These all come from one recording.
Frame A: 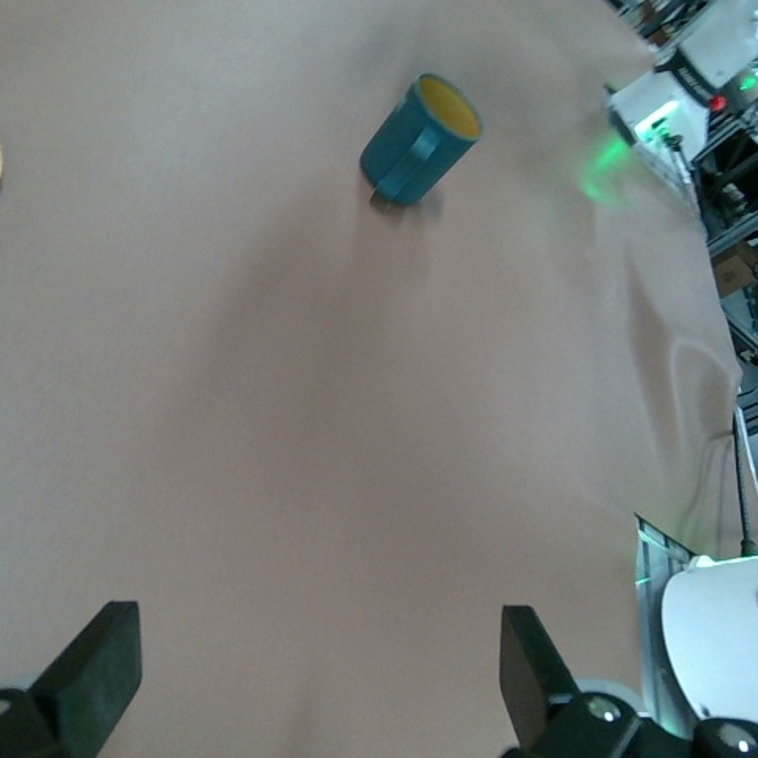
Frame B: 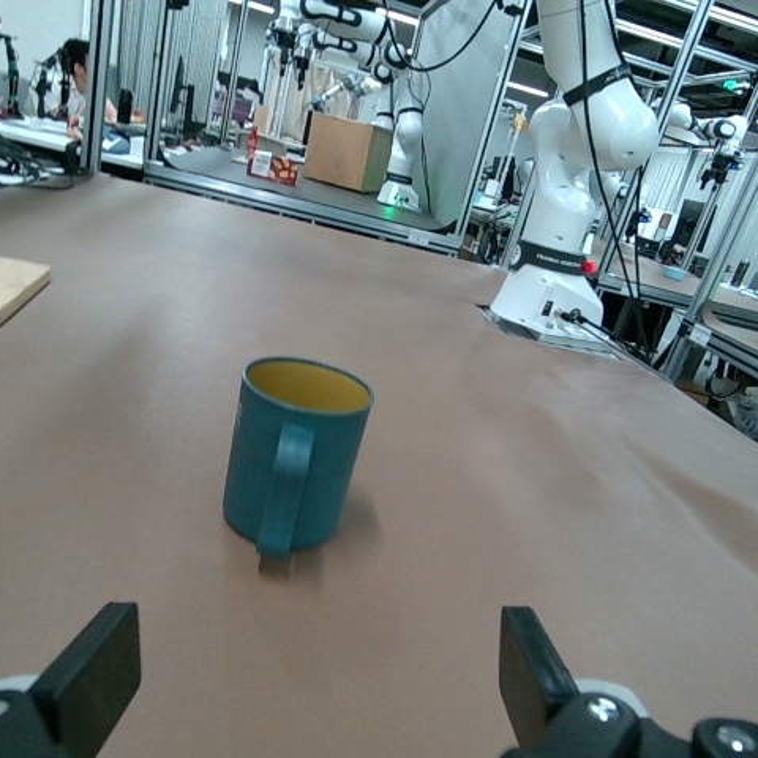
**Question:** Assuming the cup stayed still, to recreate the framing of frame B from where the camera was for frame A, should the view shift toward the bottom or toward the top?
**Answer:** toward the top

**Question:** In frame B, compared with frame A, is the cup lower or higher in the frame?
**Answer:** lower

